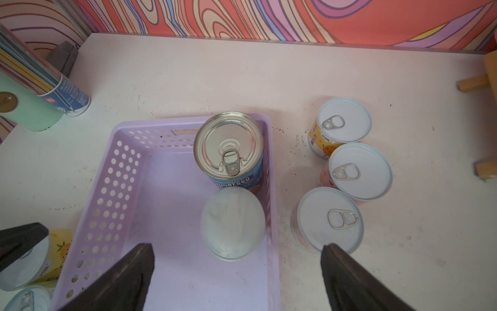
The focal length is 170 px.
the basket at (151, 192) left or right of hand: Left.
claw alignment to the blue-labelled can at (228, 145): 1.6 centimeters to the left; 0.1 centimeters up.
gripper advance to level with the blue-labelled can at (228, 145): 13.6 centimeters.
the basket forward offset from the jaw tips along the approach axis: 19.5 centimeters.
